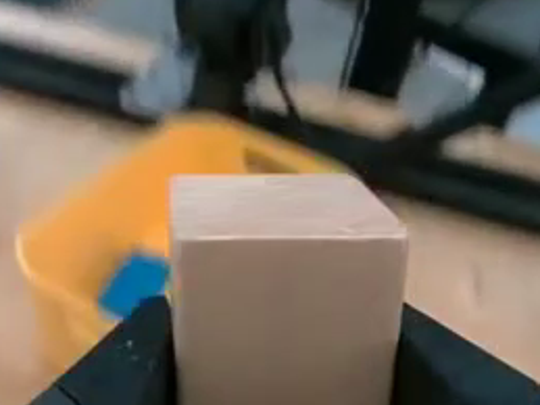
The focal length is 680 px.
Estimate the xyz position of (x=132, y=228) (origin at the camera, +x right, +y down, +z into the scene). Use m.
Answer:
(-0.090, 0.017, 0.433)

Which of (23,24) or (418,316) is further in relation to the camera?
(23,24)

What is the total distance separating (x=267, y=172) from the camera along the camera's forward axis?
465mm

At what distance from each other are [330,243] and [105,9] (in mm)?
2894

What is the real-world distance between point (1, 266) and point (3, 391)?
0.327ft

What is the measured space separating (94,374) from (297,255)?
1.12 inches

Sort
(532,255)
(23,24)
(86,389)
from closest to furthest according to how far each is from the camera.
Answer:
(86,389)
(532,255)
(23,24)

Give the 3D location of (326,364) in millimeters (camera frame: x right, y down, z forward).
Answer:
(7, 21, 89)

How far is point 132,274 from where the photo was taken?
0.41m

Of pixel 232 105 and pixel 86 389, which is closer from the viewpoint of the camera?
pixel 86 389

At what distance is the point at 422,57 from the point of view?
86.6 centimetres

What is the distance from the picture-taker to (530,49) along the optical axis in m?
0.74

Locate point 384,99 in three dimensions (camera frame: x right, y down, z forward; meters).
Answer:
(0.147, -0.134, 0.907)

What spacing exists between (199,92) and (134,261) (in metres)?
0.21

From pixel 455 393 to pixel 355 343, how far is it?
0.02 m

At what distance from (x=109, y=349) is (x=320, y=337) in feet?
0.09

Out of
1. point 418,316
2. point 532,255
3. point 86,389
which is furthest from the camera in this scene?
point 532,255

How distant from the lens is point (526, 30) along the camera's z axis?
0.79m

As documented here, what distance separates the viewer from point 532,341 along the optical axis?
1.550 feet

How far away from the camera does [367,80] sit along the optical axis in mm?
909

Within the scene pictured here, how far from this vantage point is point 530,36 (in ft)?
2.52

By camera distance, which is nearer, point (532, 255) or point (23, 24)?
point (532, 255)

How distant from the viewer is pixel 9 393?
34.6cm
